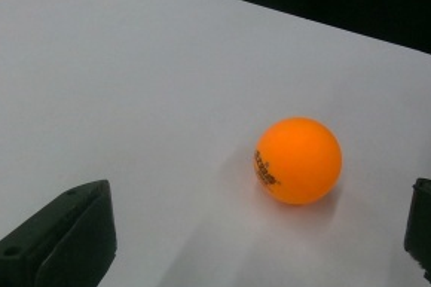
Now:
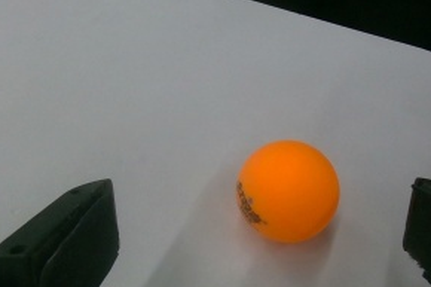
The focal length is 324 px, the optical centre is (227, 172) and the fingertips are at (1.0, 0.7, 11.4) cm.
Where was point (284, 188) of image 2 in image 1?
[295, 153]
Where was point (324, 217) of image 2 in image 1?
[330, 180]
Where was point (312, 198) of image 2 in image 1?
[320, 162]
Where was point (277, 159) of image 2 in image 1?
[289, 131]
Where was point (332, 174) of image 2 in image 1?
[336, 147]
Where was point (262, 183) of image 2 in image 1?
[277, 151]
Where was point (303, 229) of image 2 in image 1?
[312, 189]
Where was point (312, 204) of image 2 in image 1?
[319, 167]
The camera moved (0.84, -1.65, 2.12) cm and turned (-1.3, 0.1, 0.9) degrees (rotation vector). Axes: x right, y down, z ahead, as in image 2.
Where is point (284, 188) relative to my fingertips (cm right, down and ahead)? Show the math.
Same point in image 1: (295, 153)
Lens distortion: small
Without the rotation = (295, 153) rotated by (1.3, -0.1, -0.9) degrees = (294, 145)
Shift in y = 145 - 188 = -43 px
Pixels from centre = 145 - 172 = -27 px
Depth = (focal length * move down - pixels from centre * move ahead) / shift = (324 * (-1.65) - (-27) * 2.12) / (-43) = (-534.6 - (-57.24)) / (-43) = -477.36 / (-43) = 11.1 cm
Right of the camera = (x - centre x) * depth / focal length = (284 - 227) * 11.1 / 324 = 2.0 cm
Down from the camera = (y - centre y) * depth / focal length = (188 - 172) * 11.1 / 324 = 0.5 cm
Offset = (right, down, depth) - fingertips = (2.0, 0.5, 11.1) - (1.0, 0.7, 11.4) = (1.0, -0.2, -0.3) cm
Would closing now pinch that exact spot? yes
